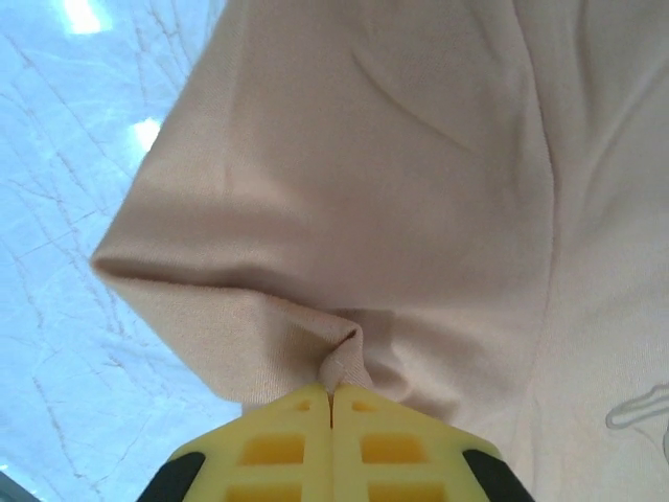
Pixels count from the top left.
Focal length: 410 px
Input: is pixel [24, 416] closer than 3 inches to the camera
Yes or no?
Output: no
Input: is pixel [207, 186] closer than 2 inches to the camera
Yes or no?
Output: no
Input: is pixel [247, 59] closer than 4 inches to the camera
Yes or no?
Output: yes
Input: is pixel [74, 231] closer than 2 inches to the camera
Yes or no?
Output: no
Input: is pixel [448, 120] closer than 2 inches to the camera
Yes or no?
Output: no
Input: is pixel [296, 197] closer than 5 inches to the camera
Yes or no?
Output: yes
